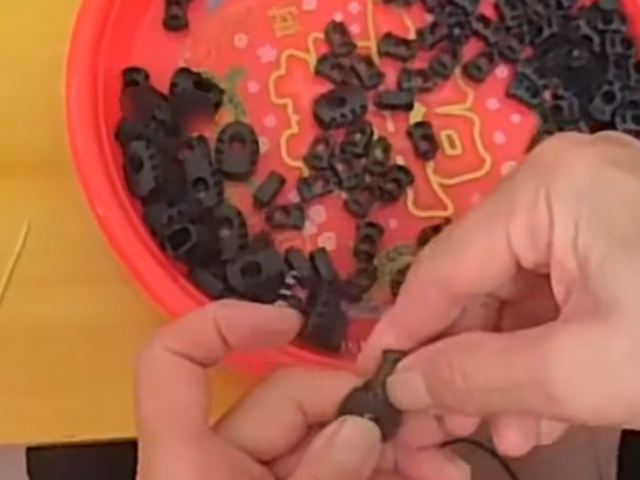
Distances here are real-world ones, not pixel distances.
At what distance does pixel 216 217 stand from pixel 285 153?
4.1 cm

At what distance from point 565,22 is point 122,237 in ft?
0.66

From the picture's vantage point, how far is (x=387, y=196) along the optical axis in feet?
1.25

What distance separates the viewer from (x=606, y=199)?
22.9 centimetres

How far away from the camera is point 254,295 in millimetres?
351

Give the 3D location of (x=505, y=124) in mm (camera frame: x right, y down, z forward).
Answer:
(75, -48, 398)

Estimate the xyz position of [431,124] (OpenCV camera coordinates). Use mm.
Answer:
(44, -47, 391)

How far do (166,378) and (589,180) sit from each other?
0.12m

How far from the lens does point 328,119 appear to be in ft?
1.25

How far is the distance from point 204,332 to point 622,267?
0.12 meters

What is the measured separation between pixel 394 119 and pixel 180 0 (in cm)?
10.2

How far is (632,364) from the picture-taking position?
21.9cm

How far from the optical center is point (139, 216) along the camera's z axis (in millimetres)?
357

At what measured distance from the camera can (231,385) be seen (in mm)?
298

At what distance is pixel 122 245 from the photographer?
0.35 metres

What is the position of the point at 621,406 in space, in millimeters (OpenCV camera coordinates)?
(67, 37, 223)

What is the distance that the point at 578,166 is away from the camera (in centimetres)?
23.3
